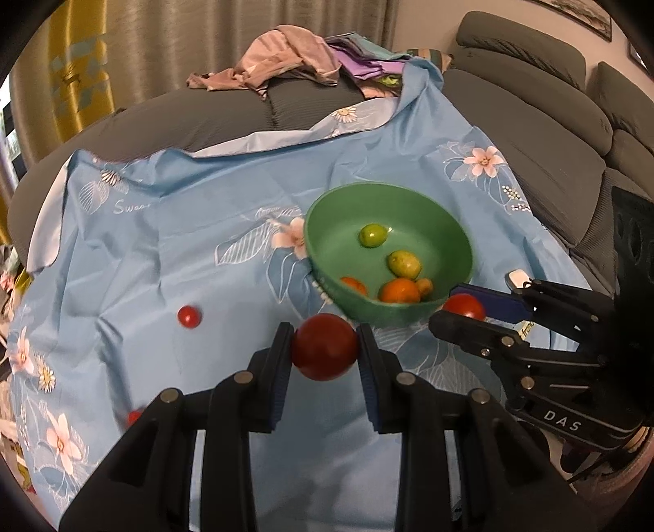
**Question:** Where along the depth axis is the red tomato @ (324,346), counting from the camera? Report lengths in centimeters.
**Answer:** Looks like 10.2 cm.

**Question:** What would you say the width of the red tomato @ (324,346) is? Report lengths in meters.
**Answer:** It measures about 0.031 m.

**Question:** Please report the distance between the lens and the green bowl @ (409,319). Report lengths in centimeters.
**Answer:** The green bowl @ (409,319) sits about 25.1 cm away.

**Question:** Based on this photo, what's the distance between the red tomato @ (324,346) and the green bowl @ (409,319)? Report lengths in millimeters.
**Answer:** It comes to 174 mm.

